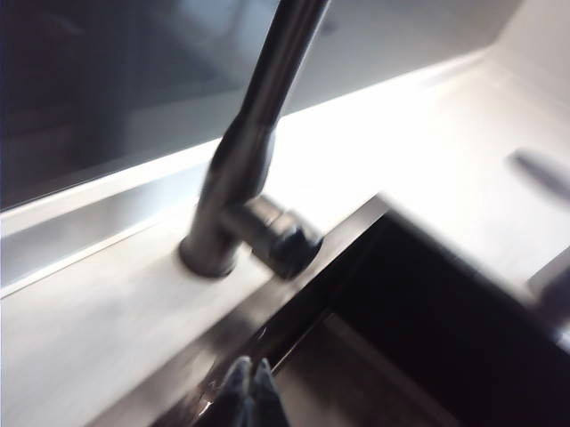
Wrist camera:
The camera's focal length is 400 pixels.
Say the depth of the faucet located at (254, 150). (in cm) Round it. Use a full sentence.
From where the picture was taken, the faucet located at (254, 150) is about 25 cm away.

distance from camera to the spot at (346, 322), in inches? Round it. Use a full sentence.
The estimated depth of the spot at (346, 322) from the camera is 23 in.

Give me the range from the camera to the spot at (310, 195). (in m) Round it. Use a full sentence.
Seen from the camera, the spot at (310, 195) lies at a depth of 0.44 m.

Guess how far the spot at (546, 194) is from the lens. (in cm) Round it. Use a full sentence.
The camera is separated from the spot at (546, 194) by 68 cm.

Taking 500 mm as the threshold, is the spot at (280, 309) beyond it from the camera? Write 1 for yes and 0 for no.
0

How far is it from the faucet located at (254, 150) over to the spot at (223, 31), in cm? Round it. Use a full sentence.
A string stretched from the faucet located at (254, 150) to the spot at (223, 31) would measure 10 cm.

